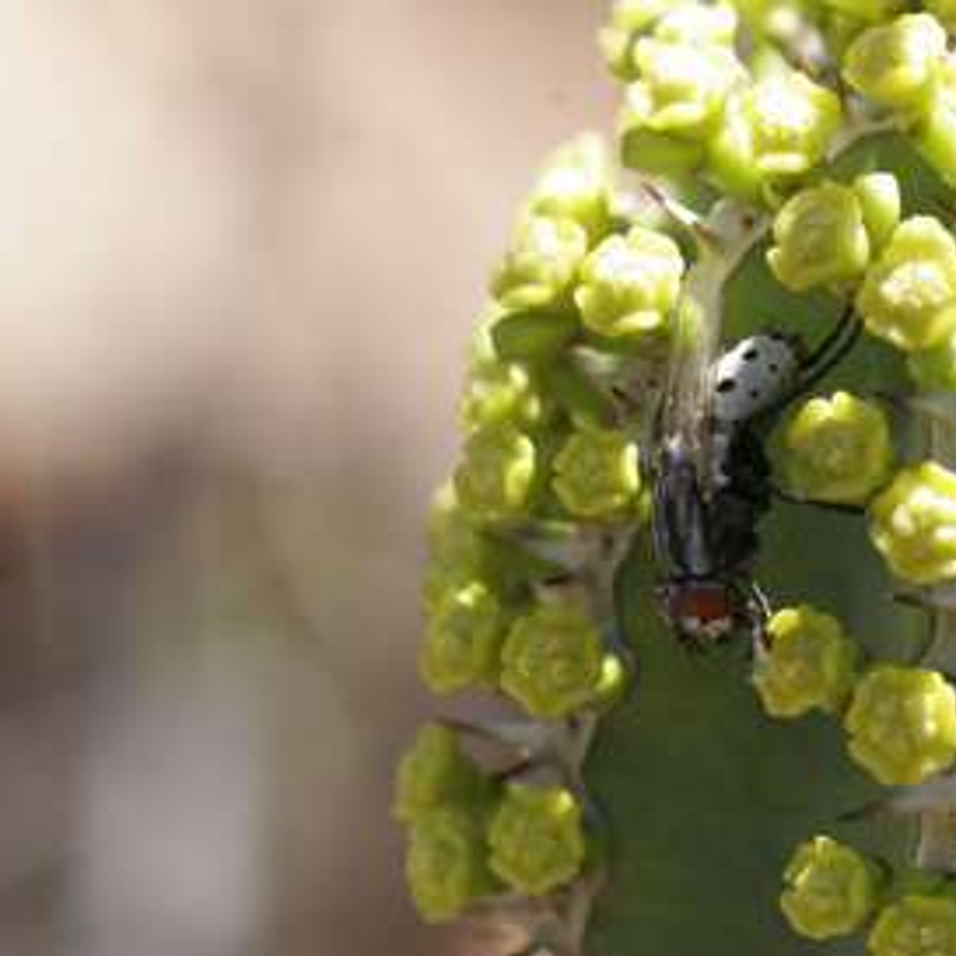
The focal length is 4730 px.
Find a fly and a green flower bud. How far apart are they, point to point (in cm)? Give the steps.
Fly: pixel (723, 470), depth ≈ 18.6 cm
Green flower bud: pixel (905, 726), depth ≈ 18.0 cm
Difference across the image ≈ 1.2 cm
Depth difference = 18.6 - 18.0 = 0.6 cm
Straight-line distance = √(difference across the image² + depth difference²) = √(1.2² + 0.6²) = 1.3 cm
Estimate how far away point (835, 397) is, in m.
0.183
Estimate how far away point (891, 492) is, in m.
0.180
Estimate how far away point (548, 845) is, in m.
0.192
